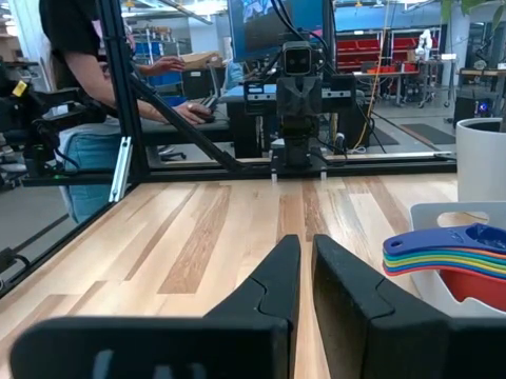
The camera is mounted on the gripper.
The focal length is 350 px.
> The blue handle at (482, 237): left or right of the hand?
right
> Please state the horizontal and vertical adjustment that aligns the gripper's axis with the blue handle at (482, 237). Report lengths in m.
right: 0.189 / down: 0.101
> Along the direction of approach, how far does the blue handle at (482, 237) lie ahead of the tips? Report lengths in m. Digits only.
0.200
